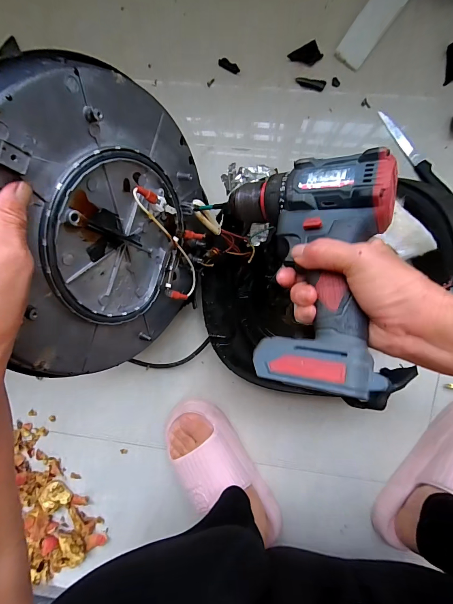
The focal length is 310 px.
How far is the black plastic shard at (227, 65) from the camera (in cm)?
44.7
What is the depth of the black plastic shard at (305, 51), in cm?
43.0
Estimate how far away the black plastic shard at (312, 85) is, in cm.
44.1
